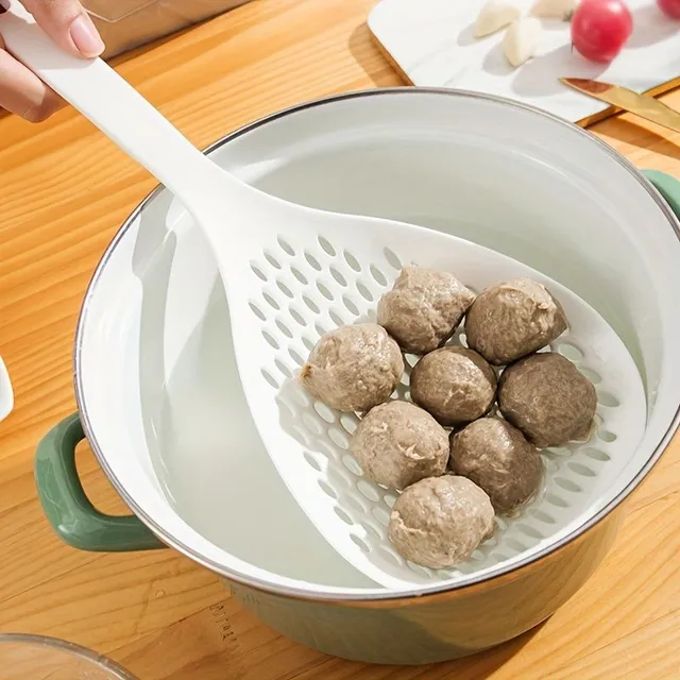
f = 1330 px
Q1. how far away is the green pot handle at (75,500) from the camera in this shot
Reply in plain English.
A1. The depth is 44.6cm.

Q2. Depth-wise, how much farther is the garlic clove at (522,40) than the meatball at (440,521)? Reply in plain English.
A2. About 17.8cm.

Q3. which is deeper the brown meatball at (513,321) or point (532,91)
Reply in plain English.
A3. Point (532,91) is deeper.

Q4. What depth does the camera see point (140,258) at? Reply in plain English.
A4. I'd say 52.0cm.

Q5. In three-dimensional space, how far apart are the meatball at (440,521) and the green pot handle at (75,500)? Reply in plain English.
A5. Best guess: 12.4cm.

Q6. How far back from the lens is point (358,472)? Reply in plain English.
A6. I'd say 51.1cm.

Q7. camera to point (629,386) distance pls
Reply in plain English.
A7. Maybe 49.7cm.

